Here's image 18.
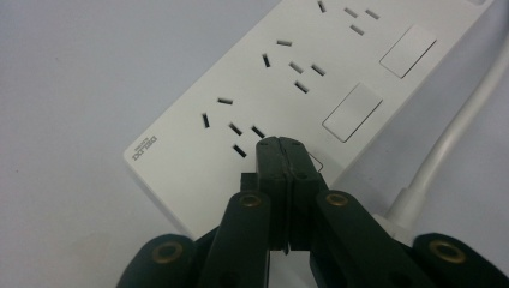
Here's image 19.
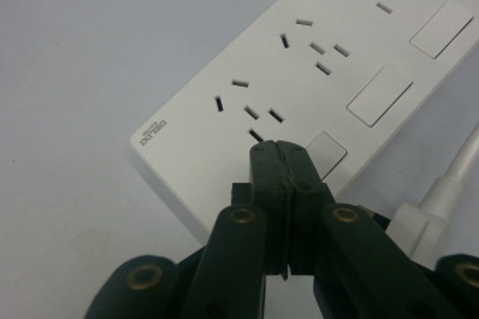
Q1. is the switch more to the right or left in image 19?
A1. right

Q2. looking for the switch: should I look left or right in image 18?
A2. right

